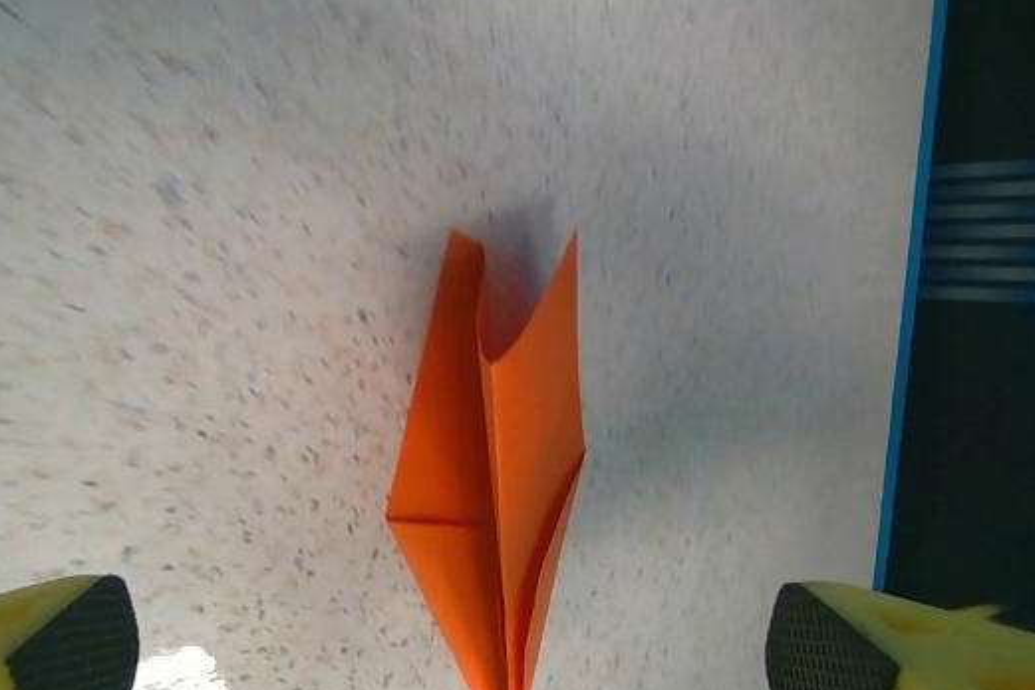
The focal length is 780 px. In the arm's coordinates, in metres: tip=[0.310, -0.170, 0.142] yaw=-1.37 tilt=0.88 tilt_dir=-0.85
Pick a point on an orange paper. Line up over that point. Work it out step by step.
Orange paper: pixel (493, 434)
Going straight down, the gripper lands at: (56, 445)
Gap right in the picture ≈ 0.110 m
Gap up in the picture ≈ -0.007 m
Picture right, in the arm's axes = (cos(yaw), sin(yaw)) = (cos(-1.37), sin(-1.37)) = (0.199, -0.980)
Picture up, in the arm's axes = (-sin(yaw), cos(yaw)) = (0.980, 0.199)
Move = gap right × picture right + gap up × picture up = 0.110 × (0.199, -0.980) + (-0.007) × (0.980, 0.199) = (0.015, -0.109) m
Goal = tip + move = (0.310, -0.170) + (0.015, -0.109) = (0.325, -0.279) m
Length of the move = √(0.015² + (-0.109)²) = 0.110 m
Already lined up (within 0.02 m)? 0.110 ≥ 0.02, so no
